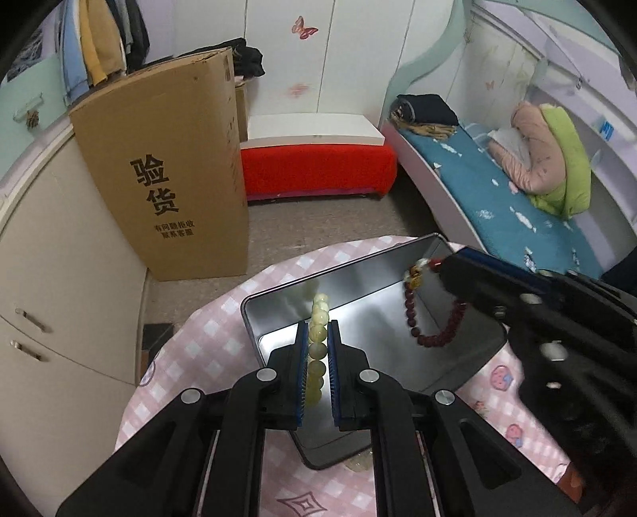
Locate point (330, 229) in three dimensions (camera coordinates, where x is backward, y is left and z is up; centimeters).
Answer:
(-121.6, -5.3, 18.5)

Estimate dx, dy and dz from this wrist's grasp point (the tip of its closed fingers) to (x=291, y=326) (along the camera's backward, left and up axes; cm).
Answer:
(-5.4, 2.2, -1.1)

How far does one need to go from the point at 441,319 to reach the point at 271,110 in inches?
52.88

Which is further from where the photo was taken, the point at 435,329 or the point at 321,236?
the point at 321,236

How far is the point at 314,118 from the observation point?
44.26 inches

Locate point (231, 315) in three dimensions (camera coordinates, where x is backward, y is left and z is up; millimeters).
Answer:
(-188, 72, -40)

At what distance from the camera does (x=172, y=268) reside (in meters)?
0.907

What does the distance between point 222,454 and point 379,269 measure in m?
0.151

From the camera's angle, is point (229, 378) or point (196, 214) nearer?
point (229, 378)

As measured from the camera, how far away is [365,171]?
1.159 m

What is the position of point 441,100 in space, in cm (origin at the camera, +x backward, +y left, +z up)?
(-100.8, -67.2, 92.4)

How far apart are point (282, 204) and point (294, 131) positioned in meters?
0.406

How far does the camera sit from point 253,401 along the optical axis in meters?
0.065

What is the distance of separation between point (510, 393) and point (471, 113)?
1814mm

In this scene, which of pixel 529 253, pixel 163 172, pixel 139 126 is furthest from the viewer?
pixel 529 253

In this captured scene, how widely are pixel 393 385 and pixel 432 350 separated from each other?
0.133m

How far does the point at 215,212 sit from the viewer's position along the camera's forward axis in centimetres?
73.5

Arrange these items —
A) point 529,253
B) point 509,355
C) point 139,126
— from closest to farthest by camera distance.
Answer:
point 509,355 < point 139,126 < point 529,253

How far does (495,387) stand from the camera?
16.5 centimetres

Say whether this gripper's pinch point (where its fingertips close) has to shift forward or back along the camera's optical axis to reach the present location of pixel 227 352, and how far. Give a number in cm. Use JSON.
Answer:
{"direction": "forward", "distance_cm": 4.1}

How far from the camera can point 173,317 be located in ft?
2.896

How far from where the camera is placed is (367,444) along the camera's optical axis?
91 mm

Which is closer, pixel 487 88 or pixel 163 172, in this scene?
pixel 163 172

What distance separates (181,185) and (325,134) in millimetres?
694

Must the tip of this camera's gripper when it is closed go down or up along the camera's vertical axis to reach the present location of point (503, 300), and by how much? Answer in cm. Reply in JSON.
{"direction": "up", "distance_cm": 2.2}

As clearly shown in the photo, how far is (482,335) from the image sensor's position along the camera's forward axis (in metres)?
0.139

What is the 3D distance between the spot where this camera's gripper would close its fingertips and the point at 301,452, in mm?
65
